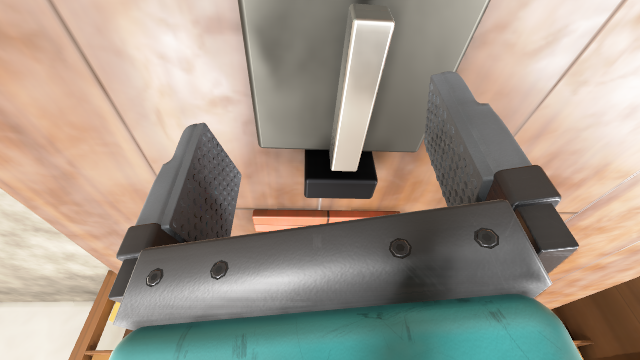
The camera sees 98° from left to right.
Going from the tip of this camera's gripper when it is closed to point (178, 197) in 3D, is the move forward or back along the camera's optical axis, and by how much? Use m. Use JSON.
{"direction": "back", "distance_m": 0.032}

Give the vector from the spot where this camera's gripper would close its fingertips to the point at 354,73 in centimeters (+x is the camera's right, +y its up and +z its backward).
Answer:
(1.6, 2.8, -0.1)

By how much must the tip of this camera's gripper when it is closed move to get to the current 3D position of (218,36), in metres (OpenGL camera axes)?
(-0.054, 0.054, -0.019)

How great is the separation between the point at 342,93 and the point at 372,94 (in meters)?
0.015

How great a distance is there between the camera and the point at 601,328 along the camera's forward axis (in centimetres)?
241.0

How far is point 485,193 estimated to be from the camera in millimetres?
80

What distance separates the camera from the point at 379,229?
2.58 inches

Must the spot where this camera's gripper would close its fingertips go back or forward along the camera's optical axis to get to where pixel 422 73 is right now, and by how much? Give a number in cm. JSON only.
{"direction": "forward", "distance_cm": 3.0}

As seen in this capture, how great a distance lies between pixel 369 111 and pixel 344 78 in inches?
0.94

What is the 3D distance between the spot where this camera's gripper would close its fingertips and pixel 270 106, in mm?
59

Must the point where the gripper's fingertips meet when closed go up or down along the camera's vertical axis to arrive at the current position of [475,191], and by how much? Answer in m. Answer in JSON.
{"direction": "down", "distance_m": 0.025}

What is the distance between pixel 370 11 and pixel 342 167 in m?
0.090

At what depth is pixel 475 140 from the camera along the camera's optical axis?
8.4 cm

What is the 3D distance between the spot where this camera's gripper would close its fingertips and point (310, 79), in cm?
4.8

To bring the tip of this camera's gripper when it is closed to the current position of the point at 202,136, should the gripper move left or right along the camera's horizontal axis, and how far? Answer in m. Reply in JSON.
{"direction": "left", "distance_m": 0.050}

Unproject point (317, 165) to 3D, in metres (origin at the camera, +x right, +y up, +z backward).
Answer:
(-0.002, 0.010, -0.200)

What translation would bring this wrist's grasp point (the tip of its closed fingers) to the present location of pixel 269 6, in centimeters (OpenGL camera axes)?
(-2.4, 5.9, -0.1)

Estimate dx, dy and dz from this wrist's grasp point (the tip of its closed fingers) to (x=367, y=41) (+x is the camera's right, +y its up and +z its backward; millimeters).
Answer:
(20, 37, 10)

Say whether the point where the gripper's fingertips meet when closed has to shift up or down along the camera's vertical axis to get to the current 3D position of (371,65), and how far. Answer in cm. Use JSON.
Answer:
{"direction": "up", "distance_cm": 3.1}

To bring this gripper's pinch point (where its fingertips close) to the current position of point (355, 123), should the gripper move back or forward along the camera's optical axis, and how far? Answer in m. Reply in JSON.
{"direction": "forward", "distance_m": 0.025}
